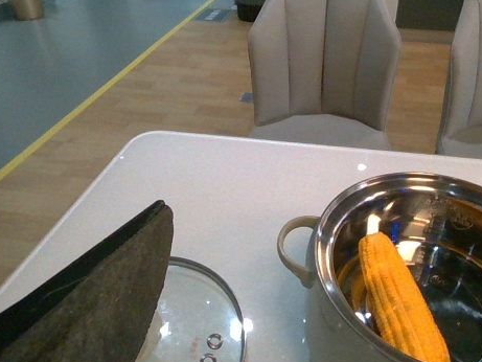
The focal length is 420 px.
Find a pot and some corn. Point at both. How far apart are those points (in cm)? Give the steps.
Pot: pixel (449, 225), depth ≈ 46.6 cm
Corn: pixel (403, 316), depth ≈ 36.7 cm
Offset in the image plane ≈ 9.5 cm
Depth offset = 46.6 − 36.7 = 9.9 cm
Total distance = √(offset in the image plane² + depth offset²) = √(9.5² + 9.9²) = 13.7 cm
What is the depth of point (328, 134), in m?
1.386
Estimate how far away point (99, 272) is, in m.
0.073
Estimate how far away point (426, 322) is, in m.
0.363
